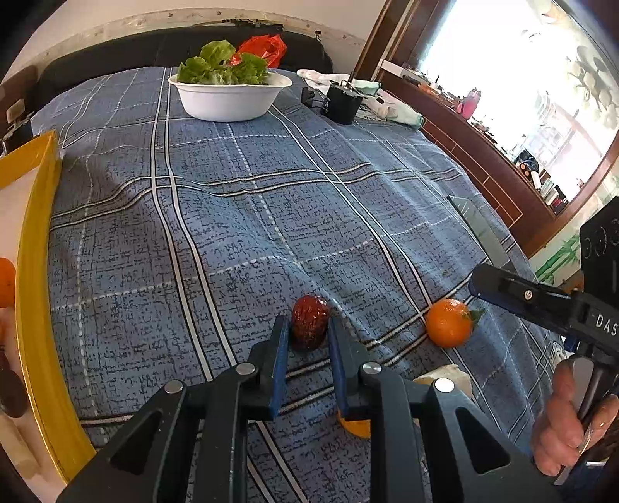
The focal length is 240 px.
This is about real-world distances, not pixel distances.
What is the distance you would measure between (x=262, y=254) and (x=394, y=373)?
0.096 metres

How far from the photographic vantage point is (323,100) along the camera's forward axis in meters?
0.331

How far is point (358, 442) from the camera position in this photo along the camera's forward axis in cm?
9.8

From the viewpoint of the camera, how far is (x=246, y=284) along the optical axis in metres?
0.131

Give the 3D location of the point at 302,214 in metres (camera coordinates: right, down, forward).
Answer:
(-0.005, -0.035, 0.182)

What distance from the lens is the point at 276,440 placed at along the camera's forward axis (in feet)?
0.299

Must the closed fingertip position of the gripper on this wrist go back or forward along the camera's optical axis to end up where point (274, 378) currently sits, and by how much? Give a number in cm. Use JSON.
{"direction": "back", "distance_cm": 5.5}

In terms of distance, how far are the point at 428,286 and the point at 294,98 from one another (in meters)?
0.342

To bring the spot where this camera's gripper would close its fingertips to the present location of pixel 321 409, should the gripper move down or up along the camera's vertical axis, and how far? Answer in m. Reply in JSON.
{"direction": "down", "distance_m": 0.043}

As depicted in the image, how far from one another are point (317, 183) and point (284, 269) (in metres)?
0.105

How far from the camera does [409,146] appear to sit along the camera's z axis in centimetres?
35.3

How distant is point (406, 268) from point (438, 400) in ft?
0.437

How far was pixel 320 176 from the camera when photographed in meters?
0.217

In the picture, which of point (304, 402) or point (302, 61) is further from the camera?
point (302, 61)

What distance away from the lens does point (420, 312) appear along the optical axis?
0.535 ft

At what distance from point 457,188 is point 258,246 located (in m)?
0.344

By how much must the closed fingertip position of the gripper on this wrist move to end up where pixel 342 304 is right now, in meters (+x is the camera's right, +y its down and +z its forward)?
(0.021, -0.008, 0.015)

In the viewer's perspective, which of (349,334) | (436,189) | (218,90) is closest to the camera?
(349,334)

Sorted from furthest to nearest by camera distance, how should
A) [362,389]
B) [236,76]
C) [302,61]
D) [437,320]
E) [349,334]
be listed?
[302,61], [236,76], [437,320], [349,334], [362,389]

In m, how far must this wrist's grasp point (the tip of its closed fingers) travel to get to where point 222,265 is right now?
0.059

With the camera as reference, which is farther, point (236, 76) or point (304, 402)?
point (236, 76)

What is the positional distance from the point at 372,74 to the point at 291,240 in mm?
1616

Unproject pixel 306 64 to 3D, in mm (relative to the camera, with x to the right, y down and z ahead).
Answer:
(-10, -1145, 1046)

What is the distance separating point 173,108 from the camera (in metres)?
0.229

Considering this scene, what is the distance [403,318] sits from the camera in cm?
15.5

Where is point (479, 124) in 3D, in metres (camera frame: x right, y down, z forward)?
(0.790, -0.629, 0.757)
